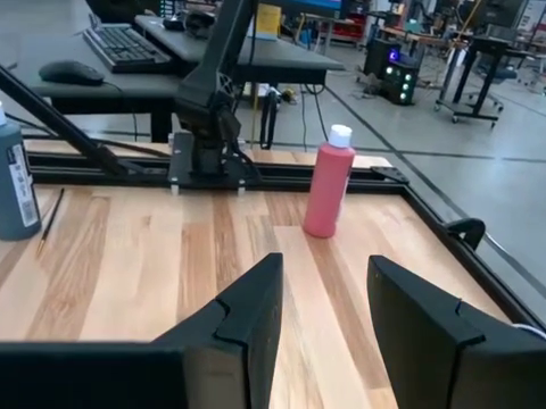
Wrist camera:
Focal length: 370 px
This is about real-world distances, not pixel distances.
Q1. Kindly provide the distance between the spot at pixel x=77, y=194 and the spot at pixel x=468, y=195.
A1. About 2.90 meters

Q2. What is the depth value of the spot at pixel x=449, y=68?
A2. About 4.67 meters

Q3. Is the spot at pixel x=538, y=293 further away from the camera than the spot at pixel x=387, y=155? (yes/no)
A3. No

